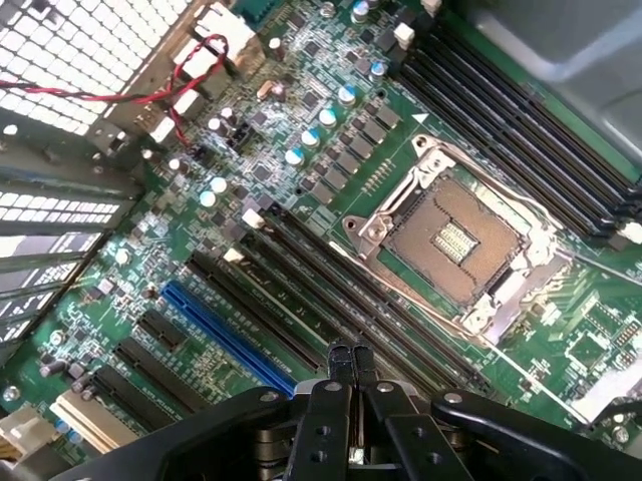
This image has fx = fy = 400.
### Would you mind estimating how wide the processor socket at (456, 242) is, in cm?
5.8

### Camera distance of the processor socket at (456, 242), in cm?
20.6

